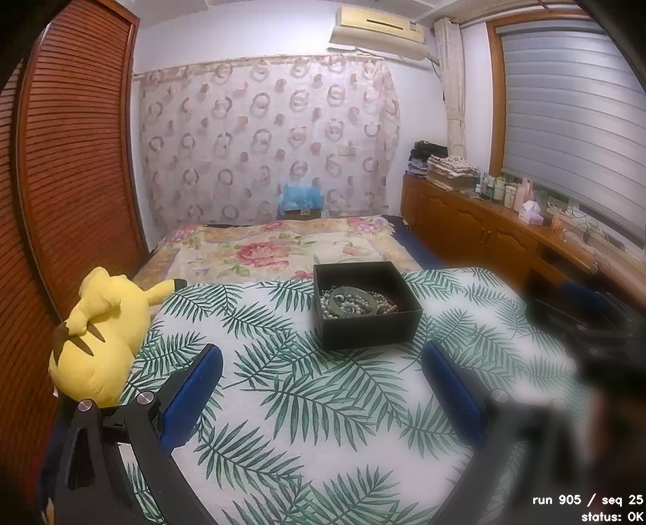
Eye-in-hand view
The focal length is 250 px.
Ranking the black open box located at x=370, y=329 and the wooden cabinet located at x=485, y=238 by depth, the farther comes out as the wooden cabinet.
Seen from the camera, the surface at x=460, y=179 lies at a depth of 1.53 m.
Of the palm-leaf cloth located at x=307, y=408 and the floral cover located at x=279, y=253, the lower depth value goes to the palm-leaf cloth.
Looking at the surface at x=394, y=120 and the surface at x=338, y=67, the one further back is the surface at x=394, y=120.
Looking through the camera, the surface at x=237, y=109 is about 1.61 m away.
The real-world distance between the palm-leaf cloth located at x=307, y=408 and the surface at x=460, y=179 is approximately 1.86 m.
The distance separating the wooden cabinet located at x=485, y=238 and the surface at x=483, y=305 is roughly 1.20 m.
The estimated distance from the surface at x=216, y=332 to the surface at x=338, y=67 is 2.25 m.
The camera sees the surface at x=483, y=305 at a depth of 0.38 m.
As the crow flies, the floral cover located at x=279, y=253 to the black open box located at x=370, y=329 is 0.95 m.
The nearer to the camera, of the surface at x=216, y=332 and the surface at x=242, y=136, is the surface at x=216, y=332.
